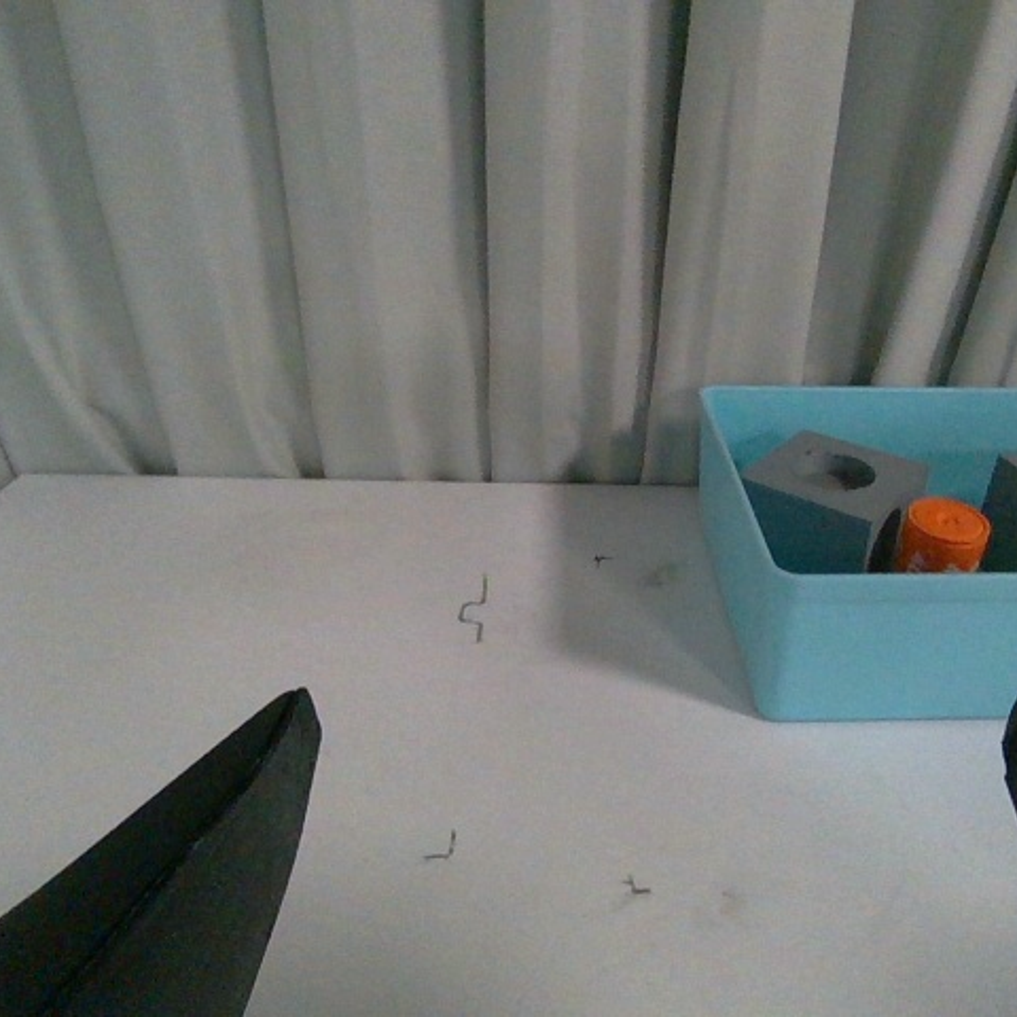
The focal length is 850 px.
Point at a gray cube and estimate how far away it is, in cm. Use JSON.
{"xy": [829, 496], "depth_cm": 50.0}
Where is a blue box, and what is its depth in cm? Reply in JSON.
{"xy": [837, 647], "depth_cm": 42.8}
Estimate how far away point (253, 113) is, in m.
0.530
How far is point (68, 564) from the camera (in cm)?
57.9
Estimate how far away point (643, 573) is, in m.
0.581
